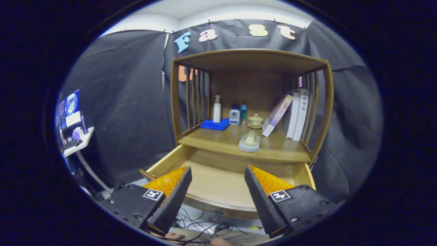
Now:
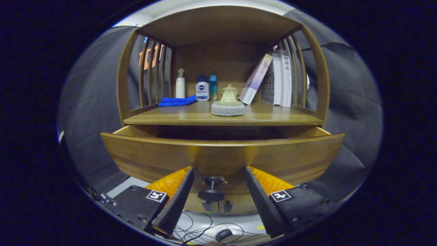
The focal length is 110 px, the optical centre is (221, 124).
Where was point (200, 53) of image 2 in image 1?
[234, 81]
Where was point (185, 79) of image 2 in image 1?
[221, 105]
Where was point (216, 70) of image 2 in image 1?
[246, 99]
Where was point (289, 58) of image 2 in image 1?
[307, 98]
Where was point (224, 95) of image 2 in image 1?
[248, 135]
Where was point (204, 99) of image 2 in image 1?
[235, 123]
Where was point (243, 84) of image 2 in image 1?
[267, 114]
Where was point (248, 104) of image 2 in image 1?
[266, 136]
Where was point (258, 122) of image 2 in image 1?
[262, 159]
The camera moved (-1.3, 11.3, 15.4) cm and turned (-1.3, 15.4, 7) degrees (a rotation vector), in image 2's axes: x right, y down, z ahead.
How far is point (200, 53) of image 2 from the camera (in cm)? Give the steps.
Same point in image 1: (234, 81)
Lens distortion: too large to triangulate
Estimated depth ≈ 44.0 cm
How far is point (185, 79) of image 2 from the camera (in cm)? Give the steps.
Same point in image 1: (221, 105)
Lens distortion: too large to triangulate
Estimated depth ≈ 50.2 cm
